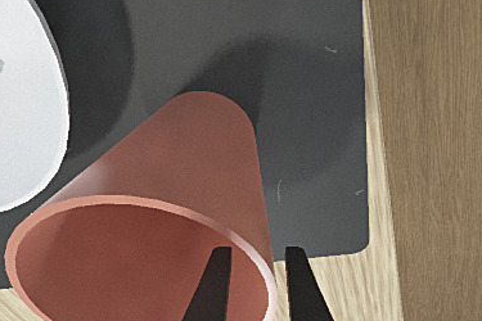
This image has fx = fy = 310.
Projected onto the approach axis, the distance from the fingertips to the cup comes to 1.3in.
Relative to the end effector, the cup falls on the left.
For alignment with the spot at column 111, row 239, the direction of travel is left.
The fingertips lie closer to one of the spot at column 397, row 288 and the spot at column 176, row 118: the spot at column 176, row 118.
